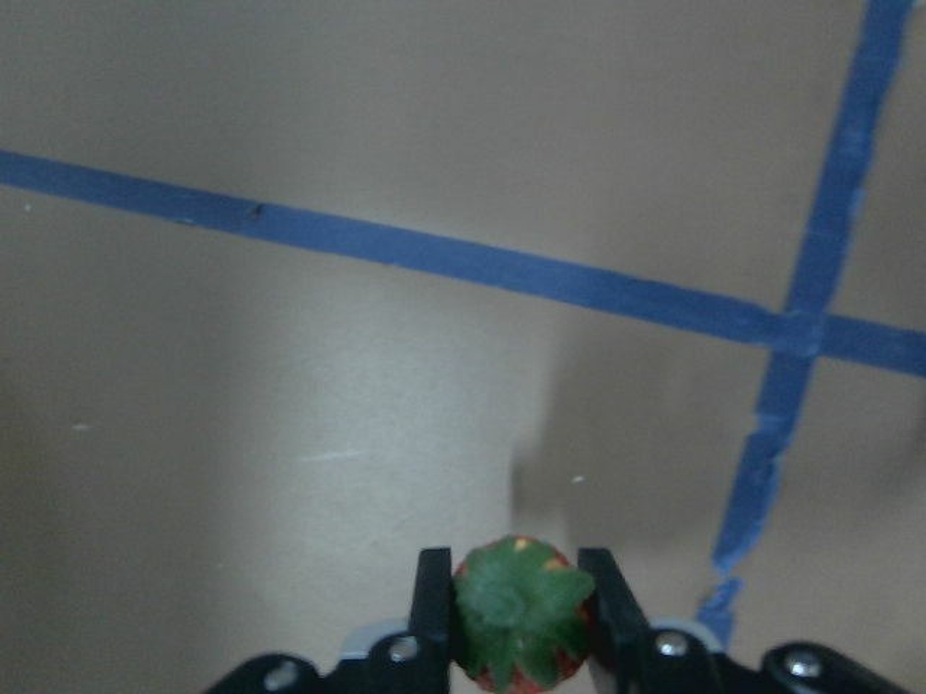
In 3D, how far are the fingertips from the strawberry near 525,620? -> 3.3 centimeters in a straight line.
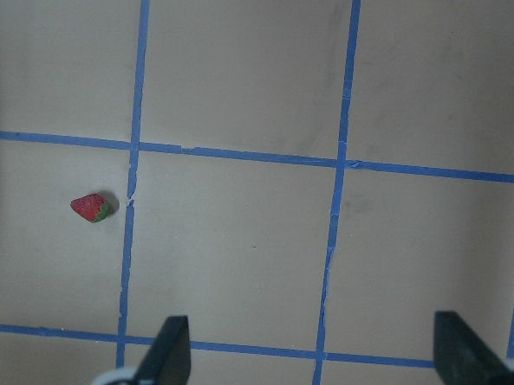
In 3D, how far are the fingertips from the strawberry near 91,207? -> 36.4 centimeters in a straight line.
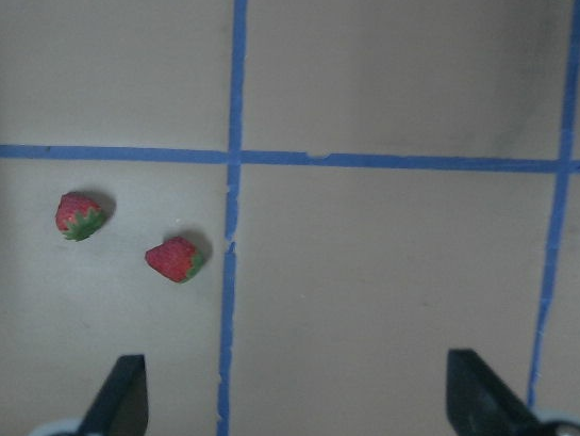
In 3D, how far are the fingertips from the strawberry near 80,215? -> 23.2 centimeters in a straight line.
